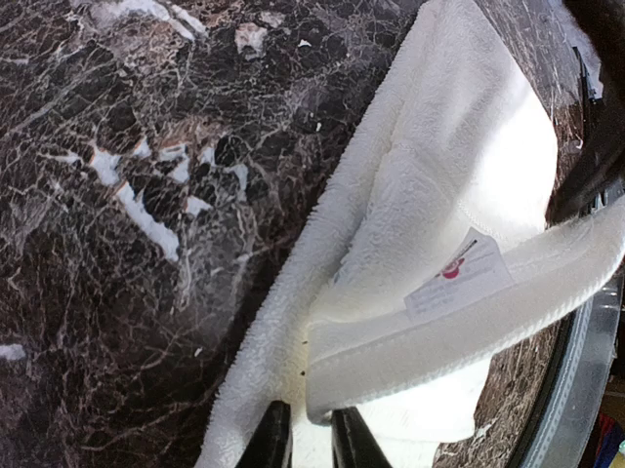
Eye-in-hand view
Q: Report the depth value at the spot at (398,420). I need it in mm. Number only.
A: 120
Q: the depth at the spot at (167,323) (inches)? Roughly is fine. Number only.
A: 3
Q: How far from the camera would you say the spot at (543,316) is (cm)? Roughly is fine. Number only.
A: 7
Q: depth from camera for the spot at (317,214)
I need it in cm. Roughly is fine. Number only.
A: 11
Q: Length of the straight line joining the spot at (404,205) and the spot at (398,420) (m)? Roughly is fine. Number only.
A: 0.09
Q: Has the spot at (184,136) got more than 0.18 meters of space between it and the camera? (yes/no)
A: No
